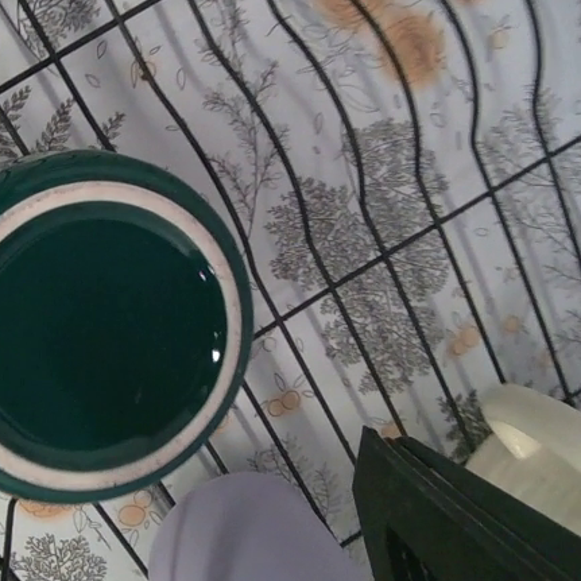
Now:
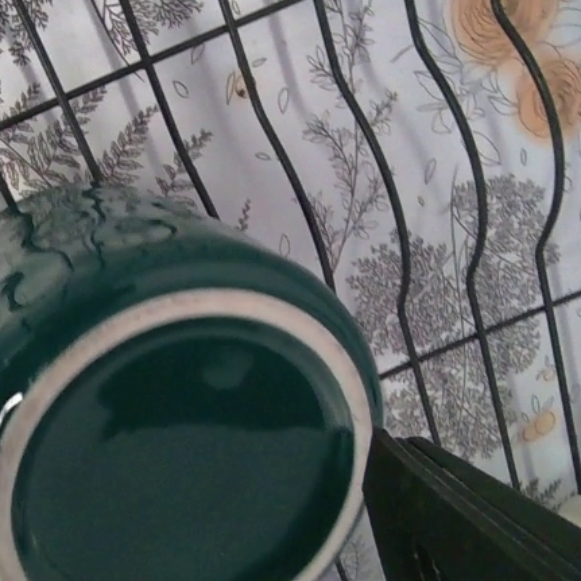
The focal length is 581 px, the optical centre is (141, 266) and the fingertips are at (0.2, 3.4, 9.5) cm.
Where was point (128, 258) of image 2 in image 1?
[27, 168]
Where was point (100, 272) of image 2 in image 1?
[4, 181]
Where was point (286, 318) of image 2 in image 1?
[144, 199]
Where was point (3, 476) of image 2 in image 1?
out of view
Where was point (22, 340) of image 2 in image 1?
out of view
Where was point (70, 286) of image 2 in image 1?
out of view
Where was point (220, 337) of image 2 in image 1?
[96, 219]
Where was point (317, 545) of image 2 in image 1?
[212, 384]
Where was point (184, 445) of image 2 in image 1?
[85, 305]
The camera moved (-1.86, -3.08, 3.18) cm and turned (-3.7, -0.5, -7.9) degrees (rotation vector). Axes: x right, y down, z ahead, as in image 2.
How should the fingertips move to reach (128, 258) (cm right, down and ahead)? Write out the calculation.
Same point in image 1: (27, 168)
Lens distortion: small
Without the rotation = (27, 168) rotated by (3.7, 0.5, 7.9) degrees = (48, 115)
Disparity in y = 115 − 258 = -143 px
Pixels from centre = 115 − 266 = -151 px
Depth = (focal length × move down − pixels from centre × move ahead) / disparity = (581 × (-3.08) − (-151) × 3.18) / (-143) = (-1789.48 − (-480.18)) / (-143) = -1309.3 / (-143) = 9.2 cm
Right of the camera = (x − centre x) × depth / focal length = (128 − 141) × 9.2 / 581 = -0.2 cm
Down from the camera = (y − centre y) × depth / focal length = (258 − 266) × 9.2 / 581 = -0.1 cm
Offset = (right, down, depth) − fingertips = (-0.2, -0.1, 9.2) − (0.2, 3.4, 9.5) = (-0.4, -3.5, -0.3) cm
Is that point where the fingertips would close? no
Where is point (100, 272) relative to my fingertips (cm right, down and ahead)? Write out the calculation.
Same point in image 1: (4, 181)
Lens distortion: small
Without the rotation = (4, 181) rotated by (3.7, 0.5, 7.9) degrees = (23, 125)
Disparity in y = 125 − 272 = -147 px
Pixels from centre = 125 − 266 = -141 px
Depth = (focal length × move down − pixels from centre × move ahead) / disparity = (581 × (-3.08) − (-141) × 3.18) / (-147) = (-1789.48 − (-448.38)) / (-147) = -1341.1 / (-147) = 9.1 cm
Right of the camera = (x − centre x) × depth / focal length = (100 − 141) × 9.1 / 581 = -0.6 cm
Down from the camera = (y − centre y) × depth / focal length = (272 − 266) × 9.1 / 581 = 0.1 cm
Offset = (right, down, depth) − fingertips = (-0.6, 0.1, 9.1) − (0.2, 3.4, 9.5) = (-0.8, -3.3, -0.4) cm
Is that point where the fingertips would close? no
